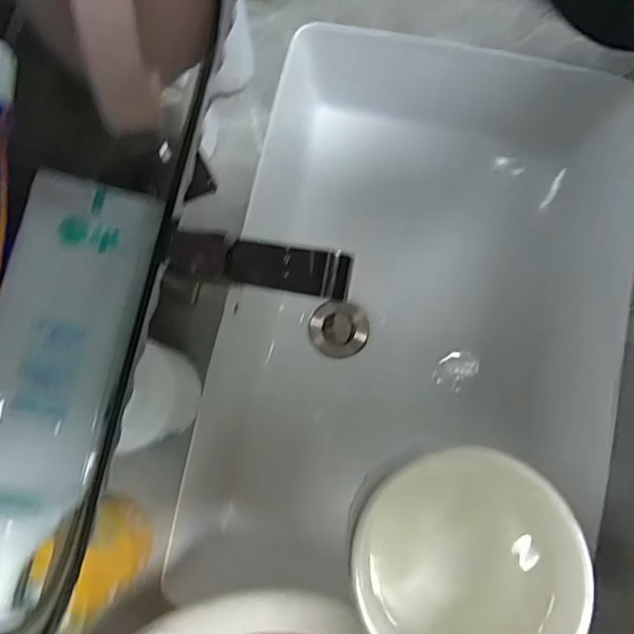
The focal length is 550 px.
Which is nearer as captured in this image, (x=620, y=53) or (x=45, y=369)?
(x=45, y=369)

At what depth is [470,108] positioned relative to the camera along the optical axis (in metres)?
0.516

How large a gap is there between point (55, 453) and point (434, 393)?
0.446 meters

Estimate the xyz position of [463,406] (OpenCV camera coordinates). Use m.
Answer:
(0.149, 0.091, 0.560)

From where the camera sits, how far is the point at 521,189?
21.40 inches

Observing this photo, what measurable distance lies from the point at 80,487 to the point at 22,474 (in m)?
0.017

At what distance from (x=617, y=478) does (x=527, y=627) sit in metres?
0.264

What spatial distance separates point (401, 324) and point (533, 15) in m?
0.310

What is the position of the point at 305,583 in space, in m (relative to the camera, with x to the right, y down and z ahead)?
(-0.011, 0.242, 0.499)

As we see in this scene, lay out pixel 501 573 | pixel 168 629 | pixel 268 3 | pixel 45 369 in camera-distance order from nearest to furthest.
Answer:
pixel 45 369
pixel 501 573
pixel 168 629
pixel 268 3

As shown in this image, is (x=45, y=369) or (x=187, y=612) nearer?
(x=45, y=369)

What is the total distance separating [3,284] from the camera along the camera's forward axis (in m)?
0.171

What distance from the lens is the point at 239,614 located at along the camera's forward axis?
335 mm

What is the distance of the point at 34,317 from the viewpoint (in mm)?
173

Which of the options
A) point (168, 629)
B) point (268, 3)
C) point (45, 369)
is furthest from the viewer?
point (268, 3)

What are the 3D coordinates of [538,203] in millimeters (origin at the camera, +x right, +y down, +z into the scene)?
(219, -112, 543)

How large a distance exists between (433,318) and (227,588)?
32.6 centimetres

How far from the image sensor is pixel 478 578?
0.245 m

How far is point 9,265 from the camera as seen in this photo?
173 mm

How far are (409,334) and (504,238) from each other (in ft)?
0.449

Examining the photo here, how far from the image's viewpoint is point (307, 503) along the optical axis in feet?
1.741

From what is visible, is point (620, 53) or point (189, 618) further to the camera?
point (620, 53)

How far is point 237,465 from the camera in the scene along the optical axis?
1.724 feet
